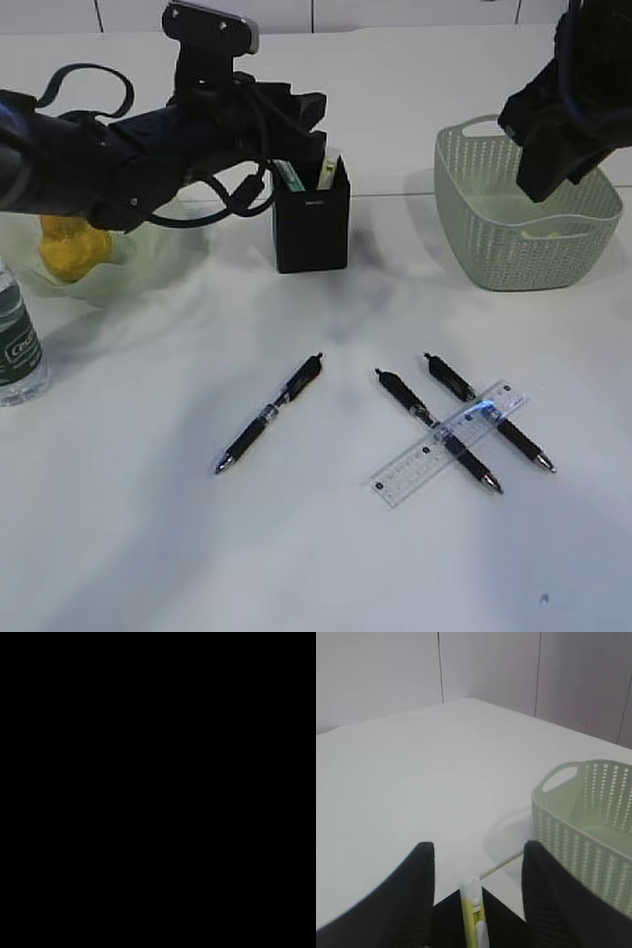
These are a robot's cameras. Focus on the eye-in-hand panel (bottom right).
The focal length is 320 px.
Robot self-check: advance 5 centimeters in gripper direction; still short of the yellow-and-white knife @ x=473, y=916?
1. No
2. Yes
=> 2
